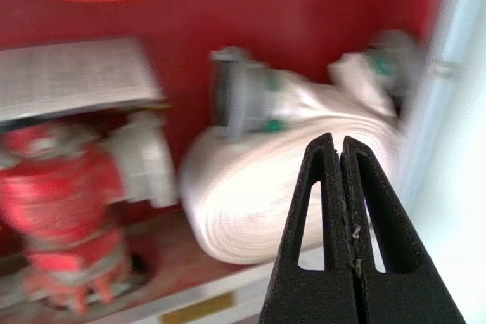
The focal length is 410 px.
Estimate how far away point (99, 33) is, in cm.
41.9
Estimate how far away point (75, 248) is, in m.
0.427
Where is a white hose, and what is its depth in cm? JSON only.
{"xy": [238, 175], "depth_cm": 46.2}
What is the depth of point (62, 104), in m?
0.318
